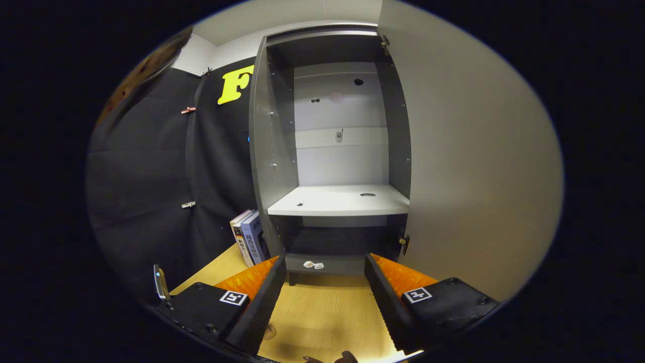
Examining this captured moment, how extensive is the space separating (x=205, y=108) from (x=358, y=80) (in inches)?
35.68

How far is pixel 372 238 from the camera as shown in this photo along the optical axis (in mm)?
540

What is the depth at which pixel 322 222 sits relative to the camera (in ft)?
2.151

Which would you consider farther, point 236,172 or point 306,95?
point 236,172

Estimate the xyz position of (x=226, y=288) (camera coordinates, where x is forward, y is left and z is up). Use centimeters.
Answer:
(7.3, 6.7, -8.1)

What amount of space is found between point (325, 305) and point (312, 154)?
1.877ft

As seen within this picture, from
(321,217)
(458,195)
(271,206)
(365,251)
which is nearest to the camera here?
(458,195)

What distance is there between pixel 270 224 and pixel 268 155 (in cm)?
20.0

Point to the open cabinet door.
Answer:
[473, 166]

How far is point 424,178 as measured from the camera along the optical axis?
0.264m

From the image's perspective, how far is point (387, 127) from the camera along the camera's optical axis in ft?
1.665

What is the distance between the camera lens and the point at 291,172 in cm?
52.4

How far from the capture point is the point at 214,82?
679mm

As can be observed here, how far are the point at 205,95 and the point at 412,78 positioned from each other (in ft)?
3.791

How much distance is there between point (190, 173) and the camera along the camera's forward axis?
72.5 centimetres

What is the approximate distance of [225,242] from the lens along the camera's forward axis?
2.747 feet

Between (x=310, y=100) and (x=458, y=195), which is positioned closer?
(x=458, y=195)

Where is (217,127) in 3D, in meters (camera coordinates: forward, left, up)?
(0.727, 0.613, 0.376)
